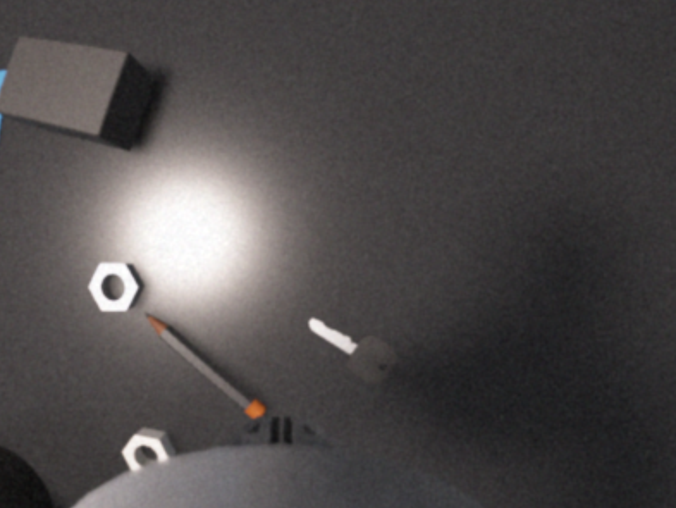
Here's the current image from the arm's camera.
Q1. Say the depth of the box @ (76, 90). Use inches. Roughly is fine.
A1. 8 inches

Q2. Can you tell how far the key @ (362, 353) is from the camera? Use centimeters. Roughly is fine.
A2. 26 centimeters

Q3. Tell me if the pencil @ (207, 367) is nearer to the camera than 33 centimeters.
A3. Yes

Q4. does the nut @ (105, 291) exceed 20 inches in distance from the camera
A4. No

